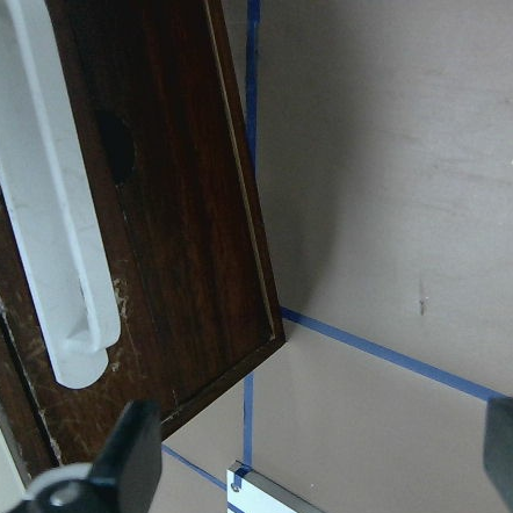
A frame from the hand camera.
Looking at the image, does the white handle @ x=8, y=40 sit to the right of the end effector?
Nope
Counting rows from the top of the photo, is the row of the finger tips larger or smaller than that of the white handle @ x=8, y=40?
The row number is larger for the finger tips.
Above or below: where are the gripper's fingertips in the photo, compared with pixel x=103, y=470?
The gripper's fingertips appear above pixel x=103, y=470 in the photo.
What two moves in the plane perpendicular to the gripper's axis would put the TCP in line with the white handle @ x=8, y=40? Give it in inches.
The gripper should go 5.0in left and 4.7in up.
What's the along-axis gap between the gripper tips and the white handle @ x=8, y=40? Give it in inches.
3.4in in the pointing direction.
